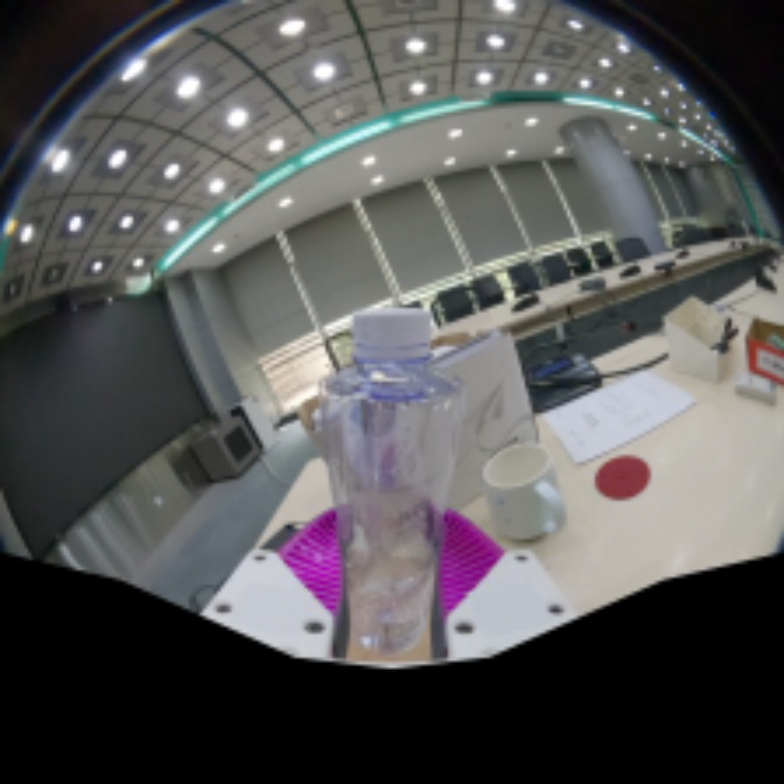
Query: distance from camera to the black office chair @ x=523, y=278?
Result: 4634 mm
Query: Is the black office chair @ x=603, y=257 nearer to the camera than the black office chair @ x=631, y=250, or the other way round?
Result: the black office chair @ x=631, y=250
